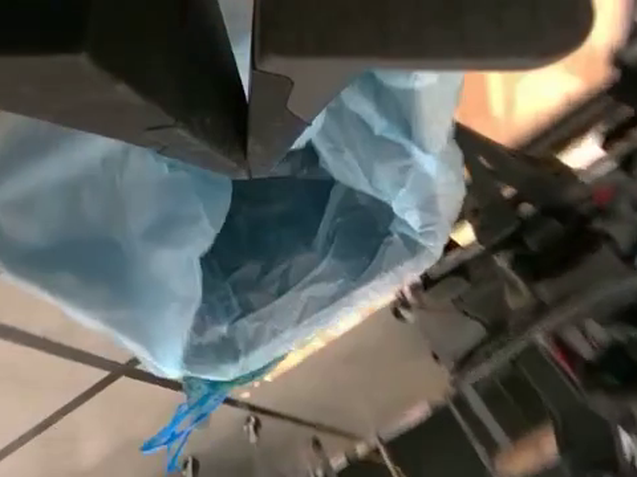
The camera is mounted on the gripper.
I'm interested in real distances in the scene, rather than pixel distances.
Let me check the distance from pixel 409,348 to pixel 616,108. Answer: 2719 mm
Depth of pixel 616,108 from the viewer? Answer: 687 mm
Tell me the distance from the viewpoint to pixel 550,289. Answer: 252 mm
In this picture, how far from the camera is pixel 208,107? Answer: 72 mm
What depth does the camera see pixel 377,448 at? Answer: 4369 mm
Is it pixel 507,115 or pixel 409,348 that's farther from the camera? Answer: Pixel 409,348
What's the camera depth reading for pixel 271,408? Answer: 2954 mm
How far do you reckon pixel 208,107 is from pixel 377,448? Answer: 4840 mm
